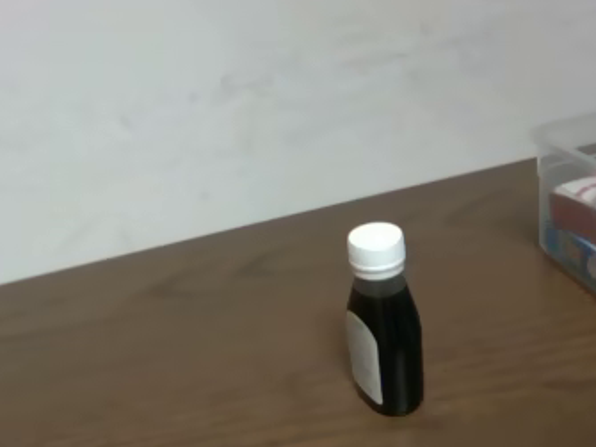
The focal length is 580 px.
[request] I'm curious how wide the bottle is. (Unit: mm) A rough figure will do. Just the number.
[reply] 40
